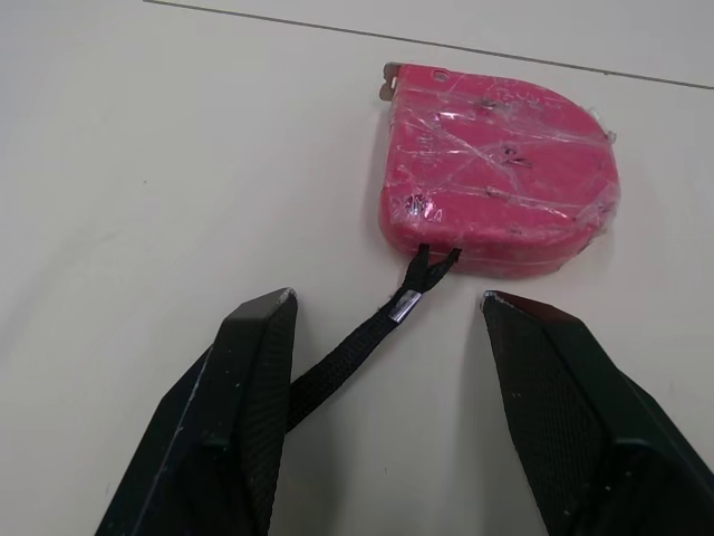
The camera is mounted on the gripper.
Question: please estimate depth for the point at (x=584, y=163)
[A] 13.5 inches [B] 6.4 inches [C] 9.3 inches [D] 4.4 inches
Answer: D

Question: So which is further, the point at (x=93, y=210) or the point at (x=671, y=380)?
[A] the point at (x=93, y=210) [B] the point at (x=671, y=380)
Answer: A

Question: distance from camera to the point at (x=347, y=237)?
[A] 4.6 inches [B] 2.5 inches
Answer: A

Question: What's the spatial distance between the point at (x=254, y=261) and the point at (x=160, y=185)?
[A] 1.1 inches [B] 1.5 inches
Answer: B

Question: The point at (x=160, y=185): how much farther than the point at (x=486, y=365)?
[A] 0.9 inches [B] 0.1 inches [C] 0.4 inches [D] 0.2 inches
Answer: A

